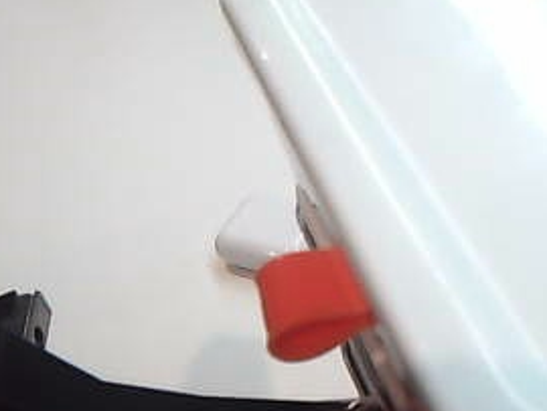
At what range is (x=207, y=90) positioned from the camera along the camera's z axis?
594 mm

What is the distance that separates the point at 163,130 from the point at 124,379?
0.186 m

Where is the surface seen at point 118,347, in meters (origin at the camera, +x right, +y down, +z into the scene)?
(-0.074, 0.069, 0.457)

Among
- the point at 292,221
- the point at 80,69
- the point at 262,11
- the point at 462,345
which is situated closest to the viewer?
the point at 462,345

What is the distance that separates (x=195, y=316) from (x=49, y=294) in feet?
0.295

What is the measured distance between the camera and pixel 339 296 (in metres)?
0.140

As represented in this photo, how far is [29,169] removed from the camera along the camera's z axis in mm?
588

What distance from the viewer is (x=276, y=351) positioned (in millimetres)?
141

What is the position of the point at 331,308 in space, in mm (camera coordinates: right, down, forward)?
(9, 16, 139)

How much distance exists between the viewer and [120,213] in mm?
530

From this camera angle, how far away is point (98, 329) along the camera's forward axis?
0.470m

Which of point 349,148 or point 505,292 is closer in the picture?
point 505,292

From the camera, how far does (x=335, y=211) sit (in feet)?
0.391

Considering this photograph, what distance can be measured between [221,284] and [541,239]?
0.368 meters

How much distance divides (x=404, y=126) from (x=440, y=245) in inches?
0.94

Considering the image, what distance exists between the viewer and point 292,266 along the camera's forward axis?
146 mm

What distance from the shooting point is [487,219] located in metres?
0.109

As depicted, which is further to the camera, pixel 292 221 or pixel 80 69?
pixel 80 69

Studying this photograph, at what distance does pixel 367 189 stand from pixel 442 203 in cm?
1.1

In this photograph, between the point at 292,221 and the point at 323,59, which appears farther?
the point at 292,221

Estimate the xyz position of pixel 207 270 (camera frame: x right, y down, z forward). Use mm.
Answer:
(-33, 33, 476)

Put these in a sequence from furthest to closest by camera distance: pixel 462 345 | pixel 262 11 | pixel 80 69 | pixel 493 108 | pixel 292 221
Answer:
pixel 80 69, pixel 292 221, pixel 262 11, pixel 493 108, pixel 462 345

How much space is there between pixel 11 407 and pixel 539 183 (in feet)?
0.389
